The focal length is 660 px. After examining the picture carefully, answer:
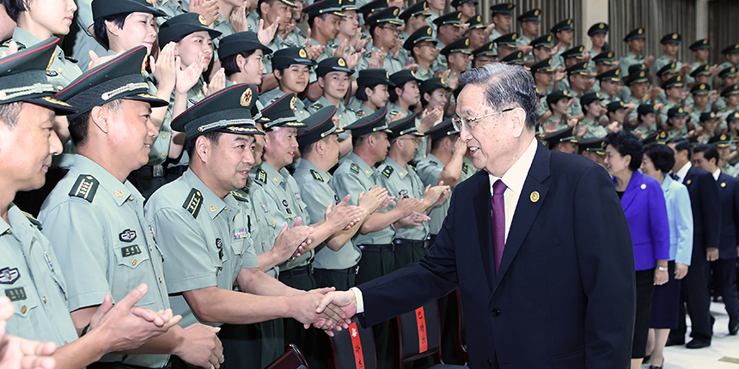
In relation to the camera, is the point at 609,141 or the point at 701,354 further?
the point at 701,354

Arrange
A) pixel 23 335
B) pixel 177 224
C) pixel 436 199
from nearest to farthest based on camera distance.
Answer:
pixel 23 335
pixel 177 224
pixel 436 199

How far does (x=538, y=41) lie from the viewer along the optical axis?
337 inches

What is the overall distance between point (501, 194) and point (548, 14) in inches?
402

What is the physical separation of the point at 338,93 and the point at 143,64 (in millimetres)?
2670

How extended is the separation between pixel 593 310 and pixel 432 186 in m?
2.95

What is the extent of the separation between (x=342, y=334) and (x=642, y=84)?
7797 millimetres

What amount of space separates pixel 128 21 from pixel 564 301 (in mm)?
2124

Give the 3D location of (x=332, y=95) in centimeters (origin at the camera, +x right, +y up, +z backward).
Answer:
(-26, 63, -469)

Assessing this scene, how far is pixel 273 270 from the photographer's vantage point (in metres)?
3.04

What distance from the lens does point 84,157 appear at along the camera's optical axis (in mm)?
1947

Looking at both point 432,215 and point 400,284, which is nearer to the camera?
point 400,284

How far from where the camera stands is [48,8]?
7.74ft

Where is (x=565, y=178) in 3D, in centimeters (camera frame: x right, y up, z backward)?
(54, 2, -184)

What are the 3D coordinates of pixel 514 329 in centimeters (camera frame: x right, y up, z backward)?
(40, -40, -182)

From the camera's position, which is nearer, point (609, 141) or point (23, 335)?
point (23, 335)

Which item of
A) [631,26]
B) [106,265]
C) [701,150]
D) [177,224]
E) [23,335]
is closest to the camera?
[23,335]

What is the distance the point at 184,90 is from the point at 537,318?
1791 millimetres

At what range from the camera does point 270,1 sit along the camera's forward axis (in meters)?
4.89

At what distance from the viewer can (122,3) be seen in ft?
9.22

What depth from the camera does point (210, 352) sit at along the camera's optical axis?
1.94 meters

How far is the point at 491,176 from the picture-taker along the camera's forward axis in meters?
2.01

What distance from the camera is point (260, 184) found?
3.27m
